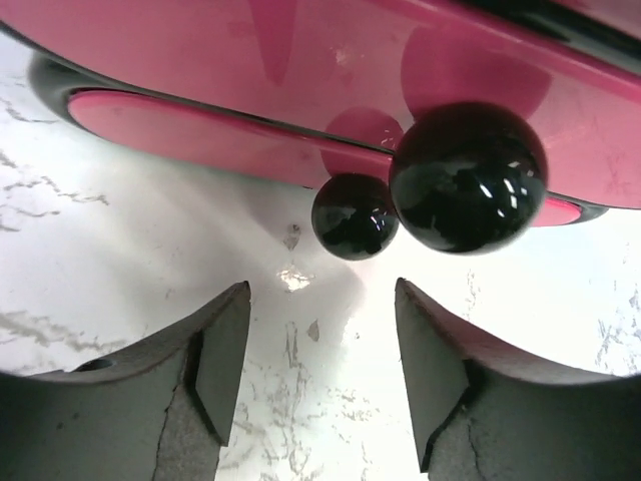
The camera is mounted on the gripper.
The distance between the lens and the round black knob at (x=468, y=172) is 6.8 centimetres.
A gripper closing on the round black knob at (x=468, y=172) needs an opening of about 2.8 centimetres.
